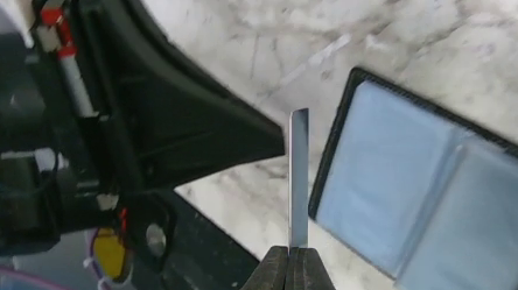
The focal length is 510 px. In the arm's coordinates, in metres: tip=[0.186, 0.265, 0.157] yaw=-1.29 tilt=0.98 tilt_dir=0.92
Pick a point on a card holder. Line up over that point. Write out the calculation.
Card holder: at (475, 220)
Where the gripper would land: (477, 201)
Error right in the image: about -0.001 m
Error up in the image: about -0.010 m
Image right, in the arm's axes = (cos(yaw), sin(yaw)) = (cos(-1.29), sin(-1.29)) = (0.277, -0.961)
Image up, in the arm's axes = (-sin(yaw), cos(yaw)) = (0.961, 0.277)
Move = error right * image right + error up * image up = -0.001 * (0.277, -0.961) + (-0.010) * (0.961, 0.277) = (-0.010, -0.002) m
Goal = tip + move = (0.186, 0.265) + (-0.010, -0.002) = (0.176, 0.263) m
Length of the move = sqrt((-0.010)^2 + (-0.002)^2) = 0.010 m
Lined up before the move (within 0.02 m)? 0.010 < 0.02, so yes
